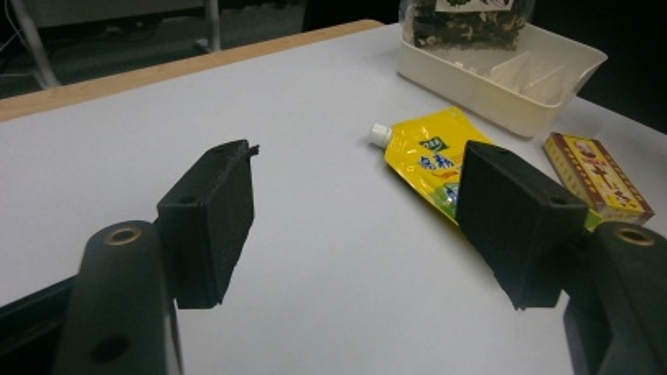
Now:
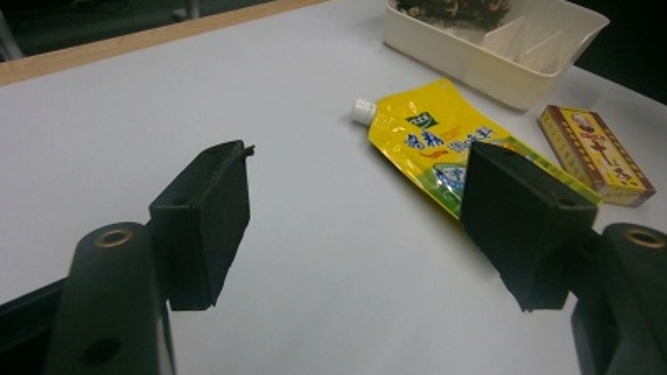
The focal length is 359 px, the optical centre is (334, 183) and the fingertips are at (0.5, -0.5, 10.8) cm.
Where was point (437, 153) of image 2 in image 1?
[447, 174]
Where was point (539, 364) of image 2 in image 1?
[539, 368]
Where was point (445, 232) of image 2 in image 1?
[455, 245]
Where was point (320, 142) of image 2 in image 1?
[339, 162]
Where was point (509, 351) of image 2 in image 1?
[511, 356]
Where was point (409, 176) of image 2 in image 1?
[421, 194]
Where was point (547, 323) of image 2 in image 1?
[548, 332]
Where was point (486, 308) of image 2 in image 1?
[491, 315]
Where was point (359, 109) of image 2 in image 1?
[376, 133]
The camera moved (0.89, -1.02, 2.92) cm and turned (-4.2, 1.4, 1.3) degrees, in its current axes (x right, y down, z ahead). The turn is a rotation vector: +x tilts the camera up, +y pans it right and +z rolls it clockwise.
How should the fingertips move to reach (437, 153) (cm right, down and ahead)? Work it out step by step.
Same point in image 1: (447, 174)
Lens distortion: small
Without the rotation = (447, 174) rotated by (4.2, -1.4, -1.3) degrees = (437, 145)
Shift in y = 145 − 153 = -8 px, too small to triangulate
Estimated depth ≈ 32.2 cm
Right of the camera = (x − centre x) × depth / focal length = (437 − 334) × 32.2 / 359 = 9.2 cm
Down from the camera = (y − centre y) × depth / focal length = (153 − 183) × 32.2 / 359 = -2.7 cm
Offset = (right, down, depth) − fingertips = (9.2, -2.7, 32.2) − (0.5, -0.5, 10.8) = (8.7, -2.2, 21.4) cm
Between the fingers? no
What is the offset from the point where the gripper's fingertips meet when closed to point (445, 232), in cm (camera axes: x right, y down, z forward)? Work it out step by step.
Same point in image 1: (455, 245)
Lens distortion: small
Without the rotation = (455, 245) rotated by (4.2, -1.4, -1.3) degrees = (445, 215)
Shift in y = 215 − 232 = -17 px
Pixels from centre = 215 − 183 = 32 px
Depth = (focal length × move down − pixels from centre × move ahead) / shift = (359 × (-1.02) − 32 × 2.92) / (-17) = (-366.18 − 93.44) / (-17) = -459.62 / (-17) = 27.0 cm
Right of the camera = (x − centre x) × depth / focal length = (445 − 334) × 27.0 / 359 = 8.3 cm
Down from the camera = (y − centre y) × depth / focal length = (232 − 183) × 27.0 / 359 = 3.7 cm
Offset = (right, down, depth) − fingertips = (8.3, 3.7, 27.0) − (0.5, -0.5, 10.8) = (7.8, 4.2, 16.2) cm
Between the fingers? no
